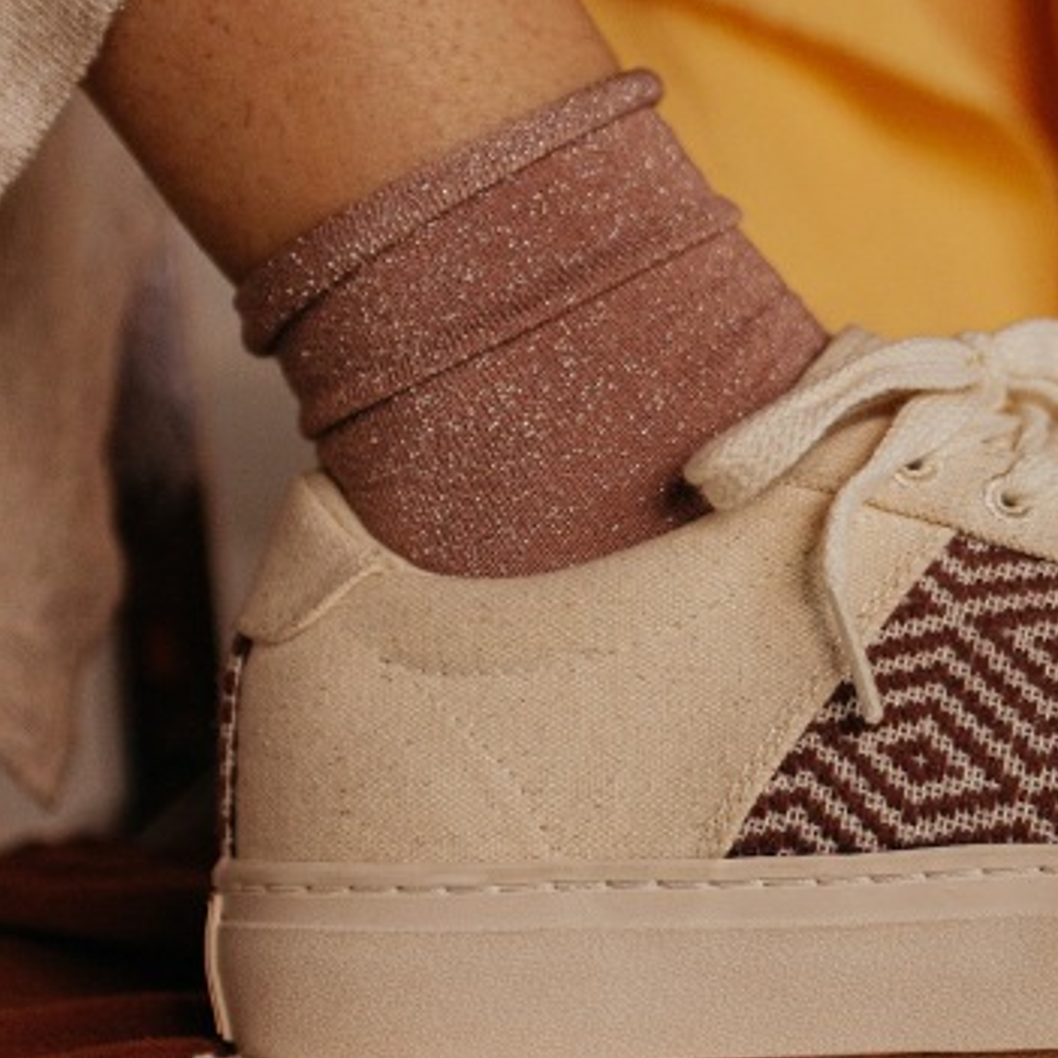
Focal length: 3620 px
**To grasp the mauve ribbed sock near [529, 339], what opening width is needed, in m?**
0.082 m

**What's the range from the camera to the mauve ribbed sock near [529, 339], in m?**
0.611 m

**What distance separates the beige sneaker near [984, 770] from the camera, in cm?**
58.6 cm

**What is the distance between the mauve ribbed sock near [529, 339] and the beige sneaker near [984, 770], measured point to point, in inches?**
4.3 in

